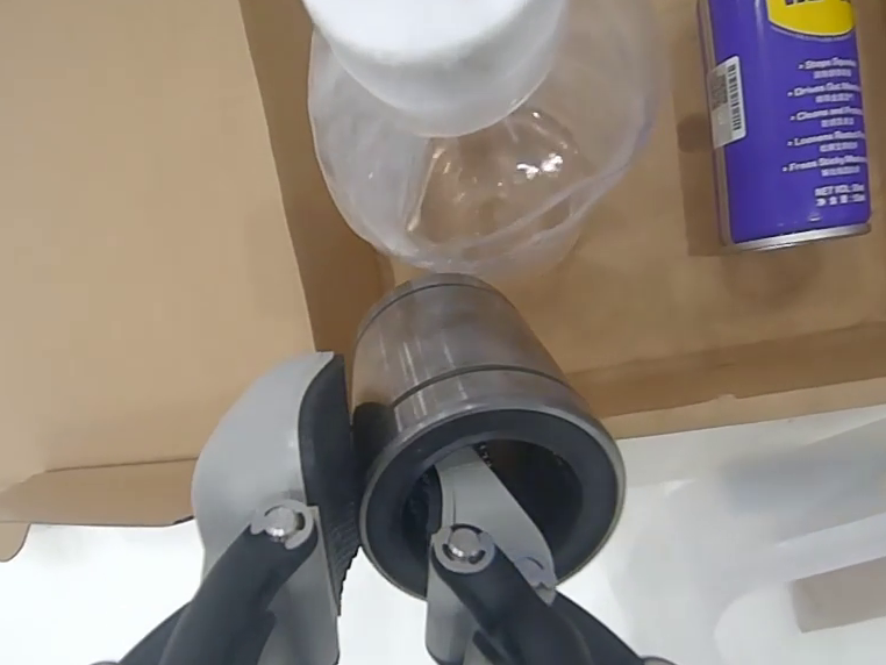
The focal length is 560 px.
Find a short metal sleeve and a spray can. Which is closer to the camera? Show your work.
Short metal sleeve: pixel (457, 379), depth: about 11.6 cm
Spray can: pixel (787, 99), depth: about 16.0 cm
Comparison: 11.6 < 16.0
Closer to the camera: short metal sleeve
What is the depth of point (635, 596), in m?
0.241
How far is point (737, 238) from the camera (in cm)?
18.1
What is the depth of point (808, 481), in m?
0.215
